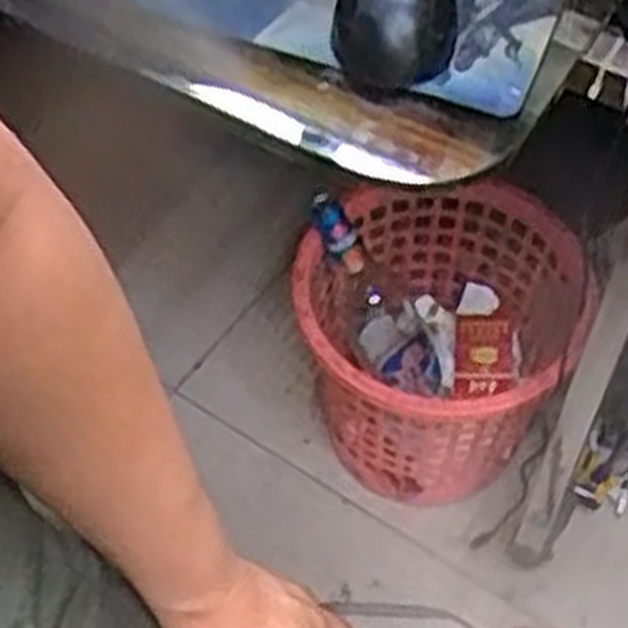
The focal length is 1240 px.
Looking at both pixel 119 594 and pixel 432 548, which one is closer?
pixel 119 594

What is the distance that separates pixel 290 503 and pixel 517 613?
10.26 inches

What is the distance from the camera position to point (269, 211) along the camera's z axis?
1.37 meters

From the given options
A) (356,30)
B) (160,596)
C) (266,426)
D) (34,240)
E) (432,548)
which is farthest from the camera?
(266,426)

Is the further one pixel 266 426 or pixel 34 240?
pixel 266 426

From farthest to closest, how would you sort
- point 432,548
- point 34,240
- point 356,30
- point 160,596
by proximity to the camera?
1. point 432,548
2. point 356,30
3. point 160,596
4. point 34,240

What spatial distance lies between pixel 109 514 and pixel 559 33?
357mm

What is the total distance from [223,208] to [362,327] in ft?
1.01

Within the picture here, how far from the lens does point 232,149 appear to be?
1.39m

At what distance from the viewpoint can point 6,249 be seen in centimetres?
48.1

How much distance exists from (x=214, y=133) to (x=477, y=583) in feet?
1.89

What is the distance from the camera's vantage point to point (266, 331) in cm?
138.2

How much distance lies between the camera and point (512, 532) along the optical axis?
119.9 centimetres

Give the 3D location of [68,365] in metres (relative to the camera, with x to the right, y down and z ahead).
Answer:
(-0.102, 0.022, 0.520)

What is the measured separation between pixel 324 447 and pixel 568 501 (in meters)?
0.27

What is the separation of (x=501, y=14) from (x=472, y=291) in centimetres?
58.5

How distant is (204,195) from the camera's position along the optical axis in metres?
1.41

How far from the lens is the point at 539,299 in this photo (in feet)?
4.01

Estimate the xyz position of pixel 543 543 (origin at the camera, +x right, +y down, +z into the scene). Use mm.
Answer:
(225, 225, 1192)

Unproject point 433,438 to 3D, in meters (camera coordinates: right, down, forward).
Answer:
(0.109, 0.114, 1.120)

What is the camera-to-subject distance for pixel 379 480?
126.5 cm

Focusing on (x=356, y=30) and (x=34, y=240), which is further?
(x=356, y=30)

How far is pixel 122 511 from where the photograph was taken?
0.57 metres
